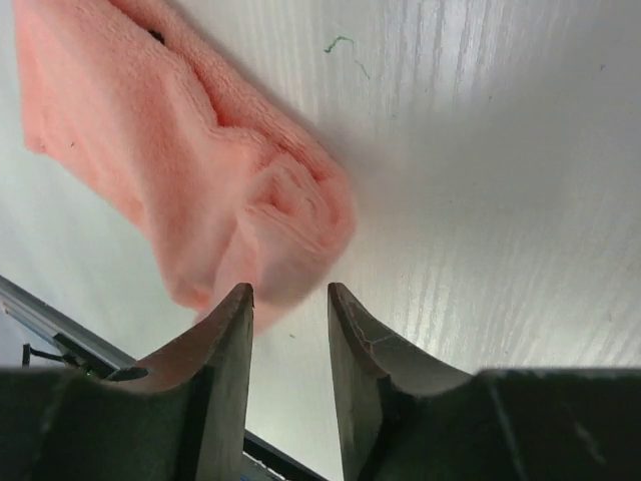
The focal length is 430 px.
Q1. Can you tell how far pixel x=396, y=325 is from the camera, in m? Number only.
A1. 0.194

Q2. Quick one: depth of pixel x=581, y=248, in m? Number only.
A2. 0.133

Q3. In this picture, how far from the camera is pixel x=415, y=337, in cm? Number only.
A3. 19.2

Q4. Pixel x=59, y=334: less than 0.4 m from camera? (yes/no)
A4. no

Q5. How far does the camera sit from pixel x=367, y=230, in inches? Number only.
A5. 6.9

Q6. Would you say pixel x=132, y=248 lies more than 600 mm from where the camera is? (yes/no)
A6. no

